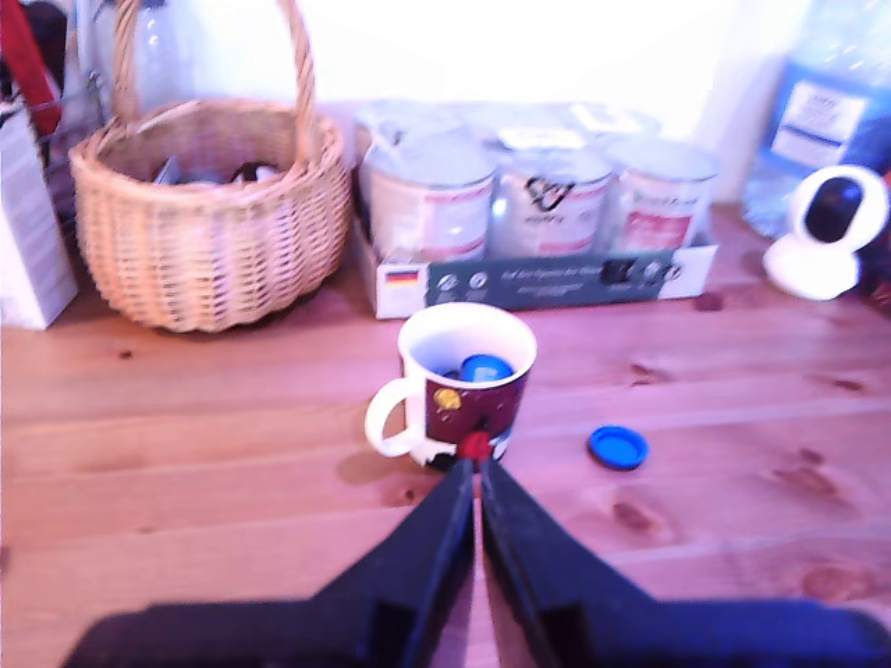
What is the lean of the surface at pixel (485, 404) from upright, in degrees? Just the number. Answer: 6
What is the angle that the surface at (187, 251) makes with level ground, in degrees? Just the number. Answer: 82
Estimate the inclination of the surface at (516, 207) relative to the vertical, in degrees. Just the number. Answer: 3
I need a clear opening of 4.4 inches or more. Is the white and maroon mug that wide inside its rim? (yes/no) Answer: No
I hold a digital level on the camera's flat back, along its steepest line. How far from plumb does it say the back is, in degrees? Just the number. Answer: 36
